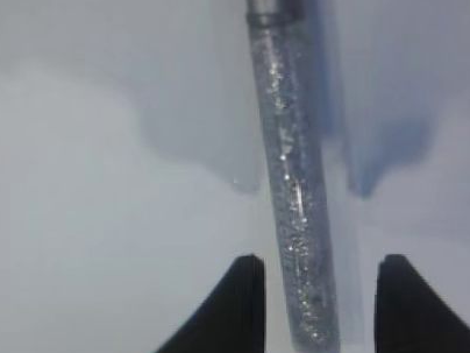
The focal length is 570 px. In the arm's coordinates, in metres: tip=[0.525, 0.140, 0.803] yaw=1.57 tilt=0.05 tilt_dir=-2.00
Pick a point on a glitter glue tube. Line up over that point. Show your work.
Glitter glue tube: pixel (291, 186)
Where the gripper would land: (323, 231)
Gap right in the picture ~ -0.009 m
Gap up in the picture ~ 0.012 m
Picture right, in the arm's axes = (cos(yaw), sin(yaw)) = (cos(1.57), sin(1.57)) = (0.001, 1.000)
Picture up, in the arm's axes = (-sin(yaw), cos(yaw)) = (-1.000, 0.001)
Move = gap right * picture right + gap up * picture up = -0.009 * (0.001, 1.000) + 0.012 * (-1.000, 0.001) = (-0.012, -0.009) m
Target = tip + move = (0.525, 0.140) + (-0.012, -0.009) = (0.513, 0.131) m
Length of the move = sqrt((-0.012)**2 + (-0.009)**2) = 0.015 m
Lined up already (within 0.02 m)? 0.015 < 0.02, so yes
